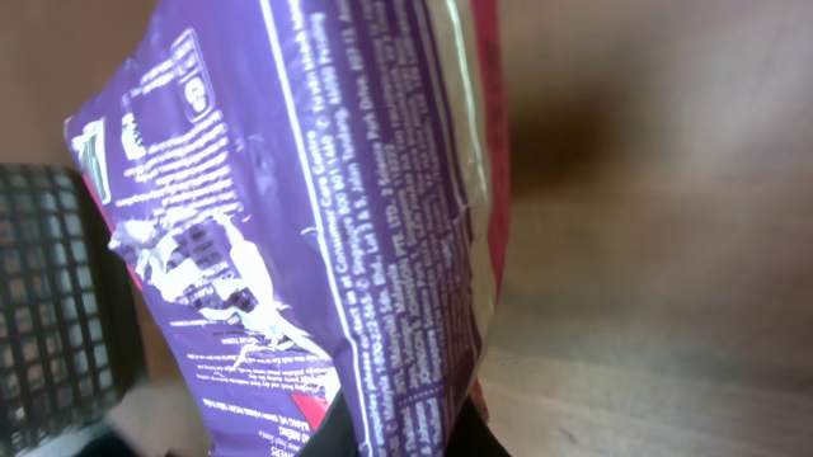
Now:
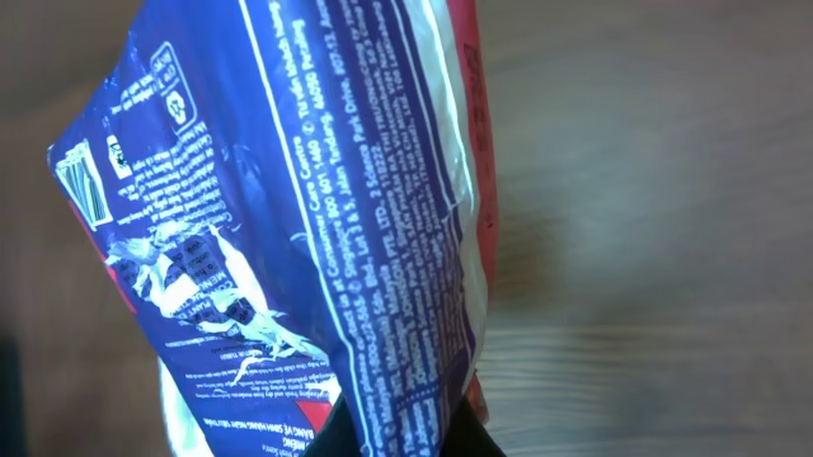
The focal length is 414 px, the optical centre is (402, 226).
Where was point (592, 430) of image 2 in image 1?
[752, 367]
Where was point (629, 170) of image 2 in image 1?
out of view
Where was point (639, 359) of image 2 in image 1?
out of view
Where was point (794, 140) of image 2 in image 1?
out of view
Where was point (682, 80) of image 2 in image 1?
out of view
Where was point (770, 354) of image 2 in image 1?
out of view
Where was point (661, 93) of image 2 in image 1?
out of view
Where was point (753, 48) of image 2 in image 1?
out of view
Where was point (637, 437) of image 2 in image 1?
out of view
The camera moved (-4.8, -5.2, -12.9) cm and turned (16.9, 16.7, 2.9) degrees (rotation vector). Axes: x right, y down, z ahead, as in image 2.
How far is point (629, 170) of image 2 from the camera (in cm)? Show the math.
In image 1: out of view, so can't triangulate
Depth by eye ≈ 29.5 cm
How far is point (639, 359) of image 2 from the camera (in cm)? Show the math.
In image 1: out of view, so can't triangulate
Depth by eye ≈ 28.2 cm
